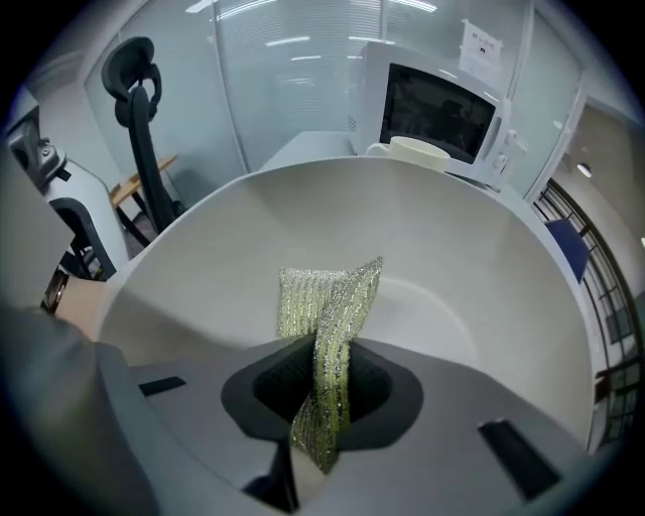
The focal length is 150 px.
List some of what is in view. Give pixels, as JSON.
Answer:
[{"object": "cream pan", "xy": [455, 263]}, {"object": "glittery mesh scrubber", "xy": [328, 301]}]

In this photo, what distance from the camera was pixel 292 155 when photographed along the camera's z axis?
0.348 meters

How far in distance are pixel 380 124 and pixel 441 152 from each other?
0.152m

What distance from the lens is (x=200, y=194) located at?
129.2 cm

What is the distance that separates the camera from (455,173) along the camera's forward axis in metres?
0.296

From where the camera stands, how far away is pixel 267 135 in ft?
3.090

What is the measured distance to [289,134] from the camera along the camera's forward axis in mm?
944

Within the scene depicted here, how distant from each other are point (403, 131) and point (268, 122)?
1.130m

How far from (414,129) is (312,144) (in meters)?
0.300

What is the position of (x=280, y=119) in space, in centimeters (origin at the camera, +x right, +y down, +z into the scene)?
(-34.2, -99.6, 85.3)

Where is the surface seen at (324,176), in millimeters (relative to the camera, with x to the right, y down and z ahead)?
(-3, -59, 104)

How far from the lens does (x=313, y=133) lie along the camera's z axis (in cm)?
52.4

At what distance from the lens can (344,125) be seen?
0.877 metres

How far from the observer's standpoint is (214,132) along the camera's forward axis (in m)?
0.861
